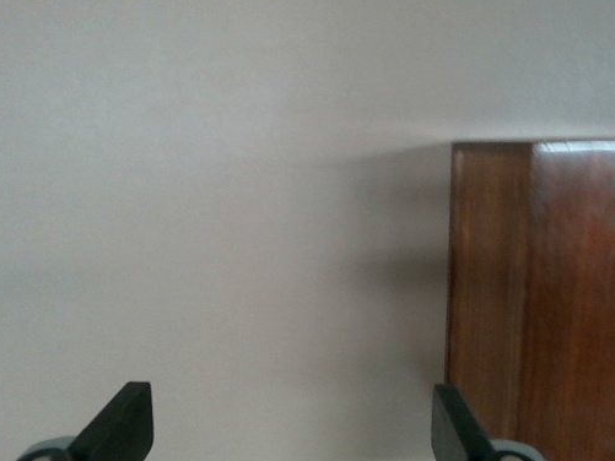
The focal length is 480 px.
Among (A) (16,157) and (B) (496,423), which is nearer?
(B) (496,423)

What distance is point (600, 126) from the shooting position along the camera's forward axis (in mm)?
535

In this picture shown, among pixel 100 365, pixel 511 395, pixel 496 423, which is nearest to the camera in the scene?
pixel 511 395

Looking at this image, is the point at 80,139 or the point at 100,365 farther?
the point at 100,365

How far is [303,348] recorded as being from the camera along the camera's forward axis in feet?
1.953

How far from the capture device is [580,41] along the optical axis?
0.519 metres

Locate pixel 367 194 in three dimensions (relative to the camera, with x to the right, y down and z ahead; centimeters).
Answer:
(7.1, -4.3, 55.8)

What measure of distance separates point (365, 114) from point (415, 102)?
2.31 inches

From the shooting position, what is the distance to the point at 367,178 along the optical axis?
55.5 cm

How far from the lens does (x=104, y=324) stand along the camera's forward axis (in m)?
0.597

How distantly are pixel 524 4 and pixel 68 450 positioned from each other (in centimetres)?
58.2

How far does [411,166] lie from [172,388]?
0.407 m

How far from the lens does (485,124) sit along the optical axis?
53.9 centimetres

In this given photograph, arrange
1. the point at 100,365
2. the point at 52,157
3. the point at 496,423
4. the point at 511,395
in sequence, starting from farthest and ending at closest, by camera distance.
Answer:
the point at 100,365
the point at 52,157
the point at 496,423
the point at 511,395

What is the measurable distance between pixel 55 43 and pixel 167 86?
13.2 cm

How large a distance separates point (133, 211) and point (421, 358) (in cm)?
39.6

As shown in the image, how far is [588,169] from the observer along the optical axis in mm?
335

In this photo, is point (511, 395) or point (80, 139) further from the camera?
point (80, 139)

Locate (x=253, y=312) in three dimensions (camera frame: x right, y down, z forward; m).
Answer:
(-0.066, 0.100, 0.589)

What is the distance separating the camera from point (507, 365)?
389mm

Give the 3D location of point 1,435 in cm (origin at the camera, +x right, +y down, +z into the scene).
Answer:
(-39.9, 26.9, 62.9)

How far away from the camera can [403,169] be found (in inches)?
21.73

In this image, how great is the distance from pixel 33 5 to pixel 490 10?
50.6 cm
